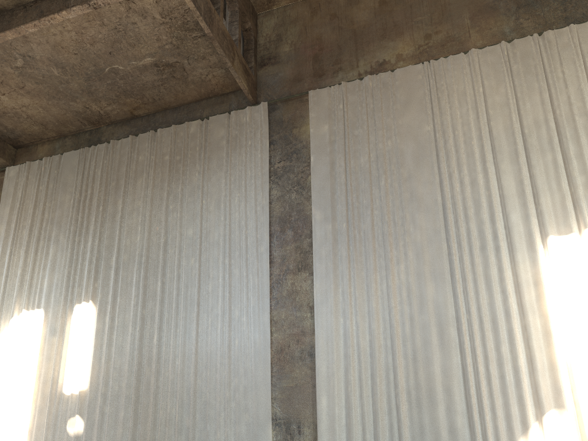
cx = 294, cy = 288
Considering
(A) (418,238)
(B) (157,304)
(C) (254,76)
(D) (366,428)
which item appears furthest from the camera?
(C) (254,76)

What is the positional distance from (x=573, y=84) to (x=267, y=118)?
6098 mm

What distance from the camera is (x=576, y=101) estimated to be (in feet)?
30.0

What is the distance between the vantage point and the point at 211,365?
994 cm

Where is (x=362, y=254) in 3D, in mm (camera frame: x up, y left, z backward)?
(664, -1304, -9671)

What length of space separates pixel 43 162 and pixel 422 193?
9924 millimetres

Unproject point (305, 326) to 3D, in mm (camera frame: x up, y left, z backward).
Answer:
(-728, -216, -9743)

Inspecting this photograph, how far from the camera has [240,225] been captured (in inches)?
422

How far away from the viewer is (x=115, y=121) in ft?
42.9

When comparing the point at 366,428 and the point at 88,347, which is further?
the point at 88,347

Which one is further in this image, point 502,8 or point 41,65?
point 41,65

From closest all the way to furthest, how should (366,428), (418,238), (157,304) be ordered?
1. (366,428)
2. (418,238)
3. (157,304)

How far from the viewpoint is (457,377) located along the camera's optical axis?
8416 millimetres

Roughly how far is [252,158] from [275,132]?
849mm

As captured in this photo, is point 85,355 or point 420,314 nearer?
point 420,314

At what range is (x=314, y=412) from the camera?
919 centimetres

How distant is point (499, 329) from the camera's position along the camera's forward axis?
839 cm

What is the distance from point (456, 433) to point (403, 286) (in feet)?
8.75

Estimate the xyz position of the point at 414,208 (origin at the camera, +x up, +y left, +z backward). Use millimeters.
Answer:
(1523, -2284, -9535)

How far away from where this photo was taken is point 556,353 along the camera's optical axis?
8.01 metres

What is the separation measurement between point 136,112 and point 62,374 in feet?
21.8

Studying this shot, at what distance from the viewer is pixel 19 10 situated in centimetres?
970

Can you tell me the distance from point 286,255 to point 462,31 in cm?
597
